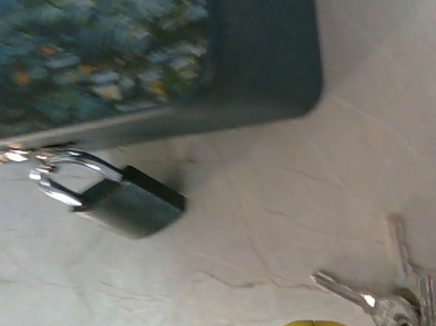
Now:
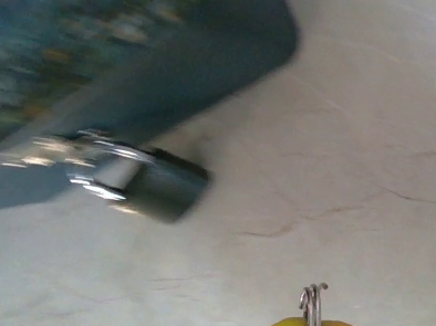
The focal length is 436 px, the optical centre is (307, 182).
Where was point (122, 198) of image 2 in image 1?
[79, 204]
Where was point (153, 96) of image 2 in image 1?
[133, 133]
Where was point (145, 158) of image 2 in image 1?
[113, 175]
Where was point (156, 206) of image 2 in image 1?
[118, 223]
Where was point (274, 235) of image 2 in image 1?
[235, 287]
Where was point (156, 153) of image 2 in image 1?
[127, 171]
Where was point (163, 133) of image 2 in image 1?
[143, 141]
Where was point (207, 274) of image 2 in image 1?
[157, 298]
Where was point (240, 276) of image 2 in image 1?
[189, 313]
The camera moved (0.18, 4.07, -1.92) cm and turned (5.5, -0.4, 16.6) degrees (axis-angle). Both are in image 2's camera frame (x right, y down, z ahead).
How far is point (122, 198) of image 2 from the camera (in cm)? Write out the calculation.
In image 1: (79, 204)
Lens distortion: small
With the camera's turn undone = (79, 204) rotated by (-5.5, 0.4, -16.6) degrees = (101, 311)
Parallax in y = 311 − 198 = 113 px
Pixels from centre = 311 − 182 = 129 px
Depth = (focal length × move down − pixels from centre × move ahead) ÷ parallax = (436 × 4.07 − 129 × (-1.92)) ÷ 113 = (1774.52 − (-247.68)) ÷ 113 = 2022.2 ÷ 113 = 17.9 cm
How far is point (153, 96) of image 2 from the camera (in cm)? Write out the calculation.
In image 1: (133, 133)
Lens distortion: small
With the camera's turn undone = (133, 133) rotated by (-5.5, 0.4, -16.6) degrees = (136, 226)
Parallax in y = 226 − 96 = 130 px
Pixels from centre = 226 − 182 = 44 px
Depth = (focal length × move down − pixels from centre × move ahead) ÷ parallax = (436 × 4.07 − 44 × (-1.92)) ÷ 130 = (1774.52 − (-84.48)) ÷ 130 = 1859 ÷ 130 = 14.3 cm
